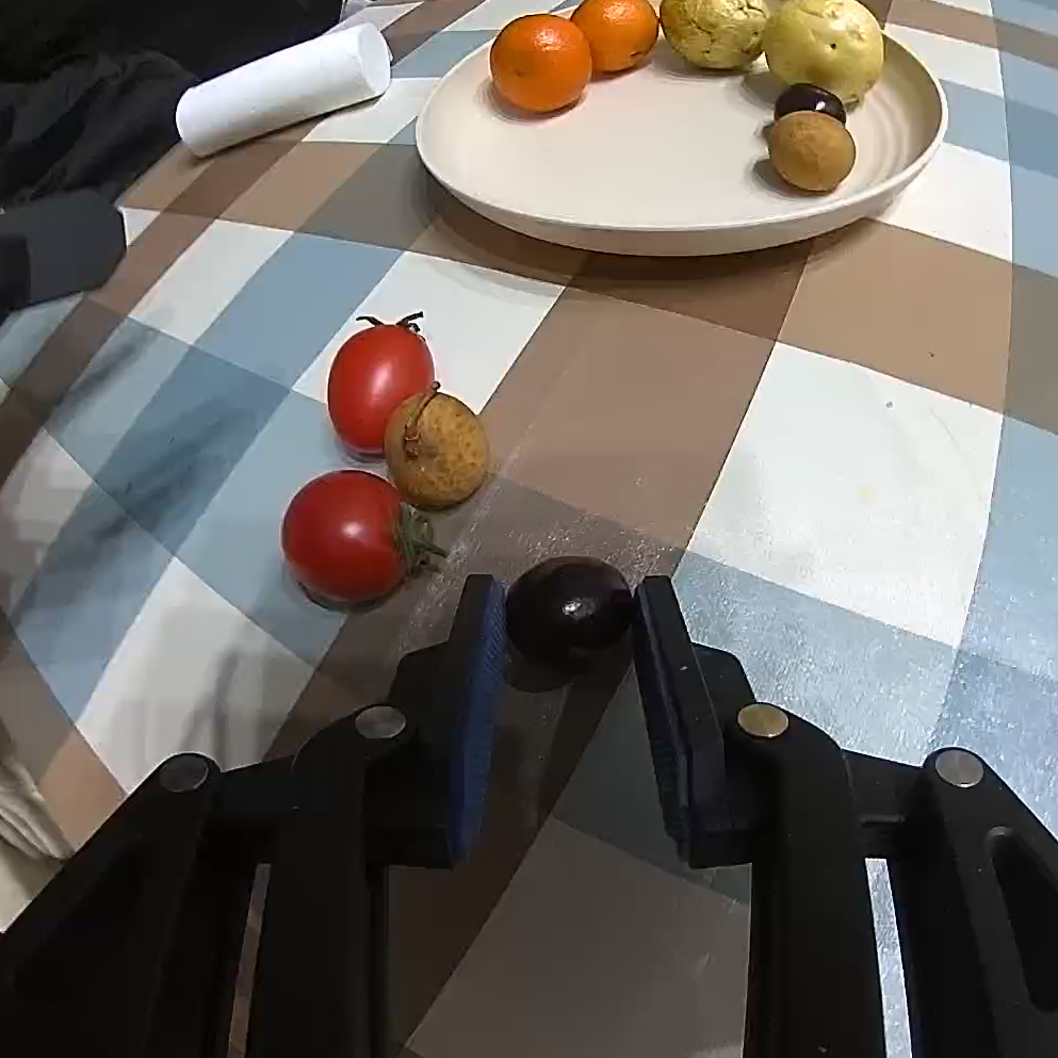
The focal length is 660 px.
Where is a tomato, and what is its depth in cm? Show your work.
Position in the image: (384, 363)
Edges: (336, 431), (416, 326)
Size in the image = sqrt((416 - 336)^2 + (431 - 326)^2) = 132 px
Actual size ≈ 3.6 cm
Distance = focal length * actual size / size in the image = 660 * 3.6 / 132 = 18.0 cm
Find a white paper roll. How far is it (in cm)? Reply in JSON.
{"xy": [336, 70], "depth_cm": 29.0}
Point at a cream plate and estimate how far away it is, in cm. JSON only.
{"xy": [655, 166], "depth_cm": 22.7}
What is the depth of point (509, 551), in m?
0.157
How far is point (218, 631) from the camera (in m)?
0.159
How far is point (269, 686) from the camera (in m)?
0.148
